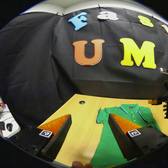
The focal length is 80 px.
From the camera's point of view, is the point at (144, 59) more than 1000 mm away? No
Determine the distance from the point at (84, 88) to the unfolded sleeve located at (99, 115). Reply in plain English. The direct distance between the point at (84, 88) and the unfolded sleeve located at (99, 115) works out to 371 mm.
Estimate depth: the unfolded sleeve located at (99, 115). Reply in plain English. In camera coordinates, the unfolded sleeve located at (99, 115) has a depth of 438 mm.
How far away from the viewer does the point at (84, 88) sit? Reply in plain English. The photo places the point at (84, 88) at a depth of 742 mm.
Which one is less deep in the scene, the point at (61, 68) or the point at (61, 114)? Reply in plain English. Between the point at (61, 68) and the point at (61, 114), the one closer to the camera is the point at (61, 114).
